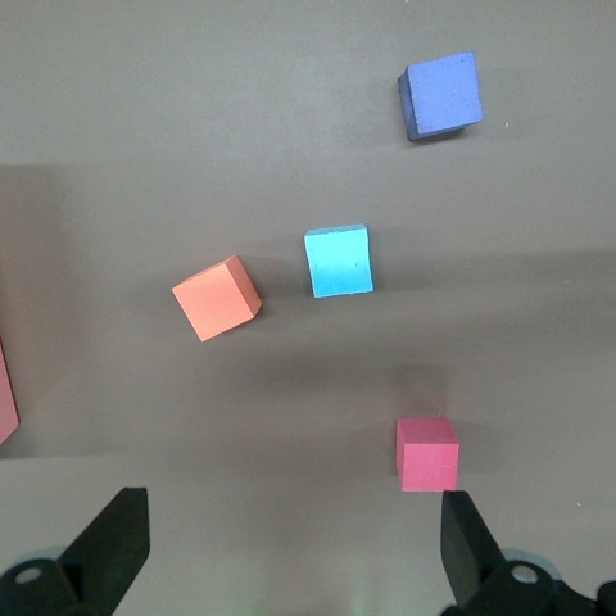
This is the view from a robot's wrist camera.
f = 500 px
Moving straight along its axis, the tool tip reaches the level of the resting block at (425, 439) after 14 in.
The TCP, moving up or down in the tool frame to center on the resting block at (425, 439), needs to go 4 in down.
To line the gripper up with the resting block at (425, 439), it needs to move 5 in to the right.
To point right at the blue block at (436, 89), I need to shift 4 in to the right and 9 in up.
